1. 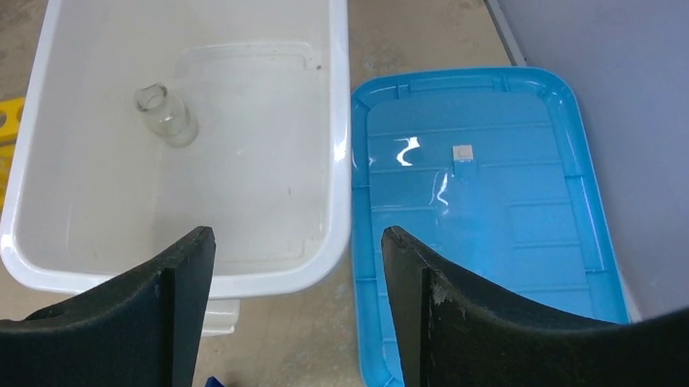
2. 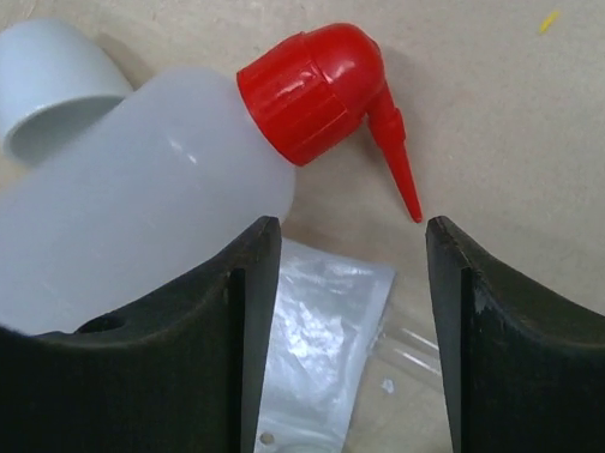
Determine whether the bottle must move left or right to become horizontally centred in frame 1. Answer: right
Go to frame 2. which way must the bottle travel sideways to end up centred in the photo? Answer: right
